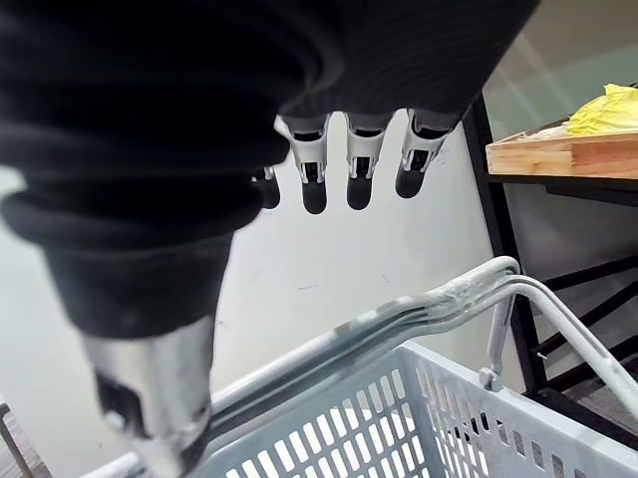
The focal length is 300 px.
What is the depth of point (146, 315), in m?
0.06
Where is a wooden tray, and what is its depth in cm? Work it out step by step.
Position in the image: (594, 154)
Endpoints: (561, 175), (562, 136)
Apparent size = sqrt((562 - 561)^2 + (175 - 136)^2) = 39 px
Real size: about 6.2 cm
Depth = focal length * real size / apparent size = 300 * 6.2 / 39 = 47.7 cm
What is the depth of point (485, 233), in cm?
72.3
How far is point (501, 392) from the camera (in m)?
0.23
